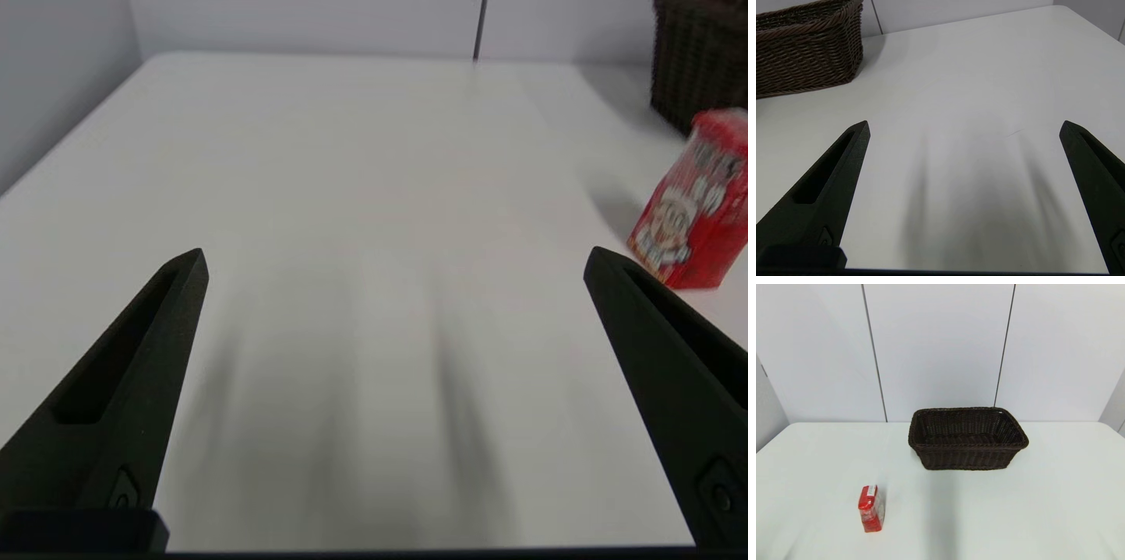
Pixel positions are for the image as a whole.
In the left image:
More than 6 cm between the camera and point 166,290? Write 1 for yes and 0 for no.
1

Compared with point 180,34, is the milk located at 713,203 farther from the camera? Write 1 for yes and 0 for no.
0

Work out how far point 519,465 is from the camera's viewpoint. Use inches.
7.9 in.

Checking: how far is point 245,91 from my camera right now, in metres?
0.508 m.

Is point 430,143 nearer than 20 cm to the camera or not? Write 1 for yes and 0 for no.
0

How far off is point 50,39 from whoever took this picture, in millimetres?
425 mm.

